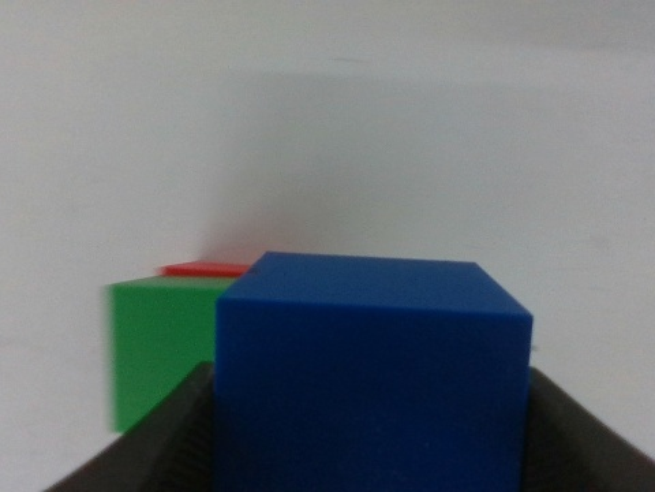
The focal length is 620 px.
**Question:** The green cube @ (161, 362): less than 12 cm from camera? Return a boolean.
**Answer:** False

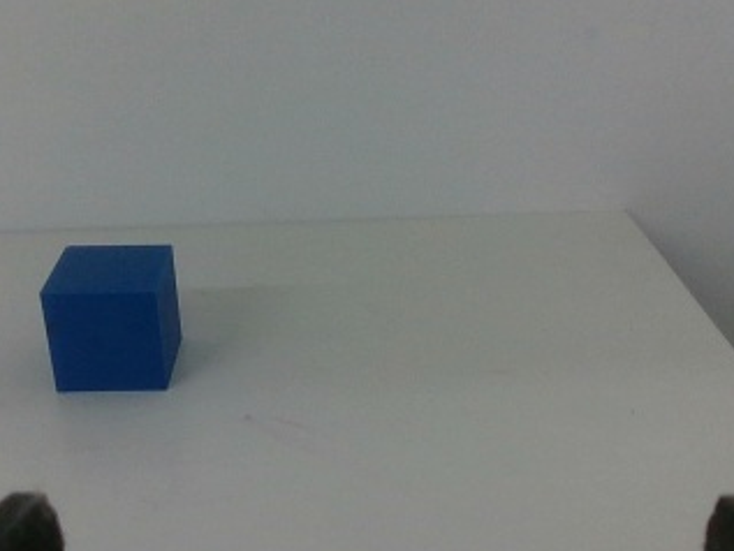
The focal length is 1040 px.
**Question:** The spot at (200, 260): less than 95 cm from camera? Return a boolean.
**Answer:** True

